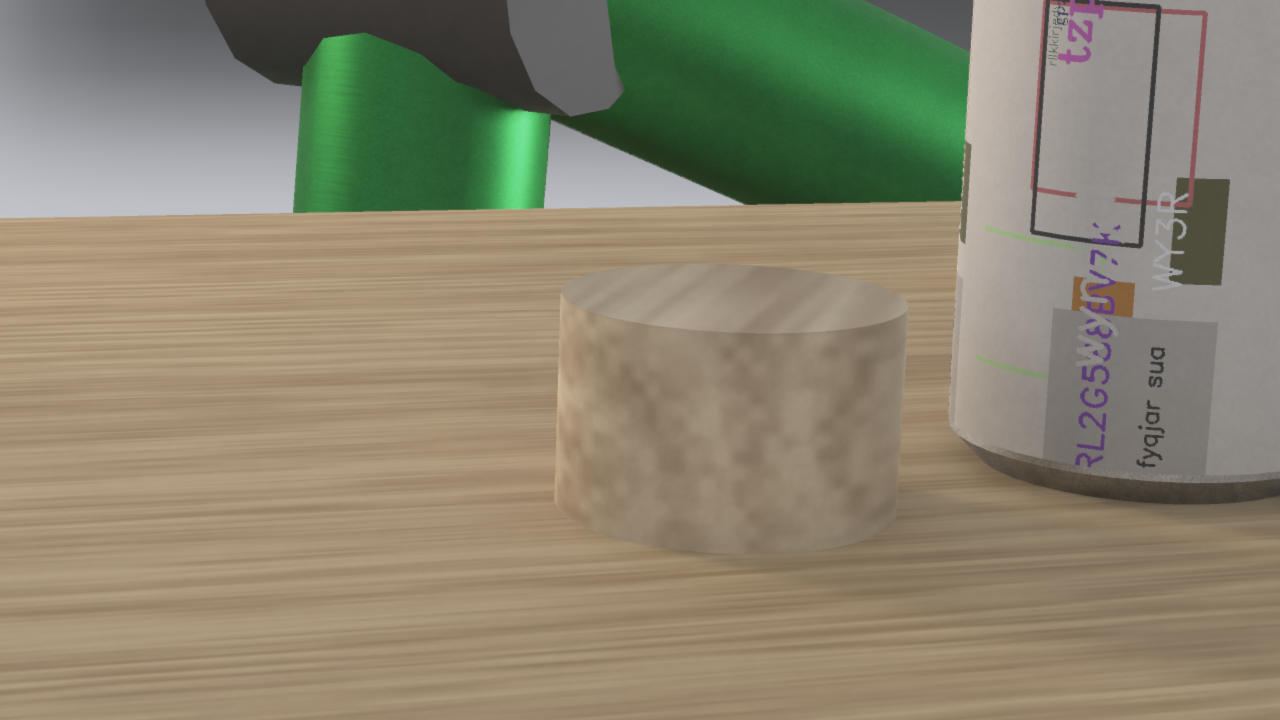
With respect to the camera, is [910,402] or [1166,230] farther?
[910,402]

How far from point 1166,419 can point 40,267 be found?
221 millimetres

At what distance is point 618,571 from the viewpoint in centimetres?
31.2

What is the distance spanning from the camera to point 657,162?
706 millimetres

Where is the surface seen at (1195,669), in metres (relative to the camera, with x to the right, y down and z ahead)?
(0.059, 0.033, 0.285)

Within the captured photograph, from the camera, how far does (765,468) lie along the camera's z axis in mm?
319

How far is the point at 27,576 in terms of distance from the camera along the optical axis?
302mm

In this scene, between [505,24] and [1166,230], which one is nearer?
[1166,230]

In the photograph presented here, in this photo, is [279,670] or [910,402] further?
[910,402]

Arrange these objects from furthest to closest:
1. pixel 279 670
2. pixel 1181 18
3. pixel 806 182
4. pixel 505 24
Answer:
pixel 806 182 → pixel 505 24 → pixel 1181 18 → pixel 279 670

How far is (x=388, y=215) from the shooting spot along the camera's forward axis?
1.780 ft

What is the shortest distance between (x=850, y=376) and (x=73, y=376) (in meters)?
0.133

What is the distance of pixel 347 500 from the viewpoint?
1.107 ft

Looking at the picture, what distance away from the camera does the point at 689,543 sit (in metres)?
0.321

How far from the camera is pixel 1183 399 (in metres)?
0.342

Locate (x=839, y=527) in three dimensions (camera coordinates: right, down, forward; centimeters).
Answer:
(2.4, 2.0, 32.4)

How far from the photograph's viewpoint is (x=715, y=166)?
70.2 cm

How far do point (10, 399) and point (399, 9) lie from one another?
0.276m

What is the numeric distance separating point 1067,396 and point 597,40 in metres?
0.334

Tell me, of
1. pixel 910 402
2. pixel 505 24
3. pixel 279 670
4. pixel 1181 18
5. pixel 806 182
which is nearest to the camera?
pixel 279 670

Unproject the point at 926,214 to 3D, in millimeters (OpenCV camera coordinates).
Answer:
(60, -31, 567)

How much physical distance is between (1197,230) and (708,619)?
0.286 ft

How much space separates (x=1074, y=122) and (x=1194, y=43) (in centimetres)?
1.8
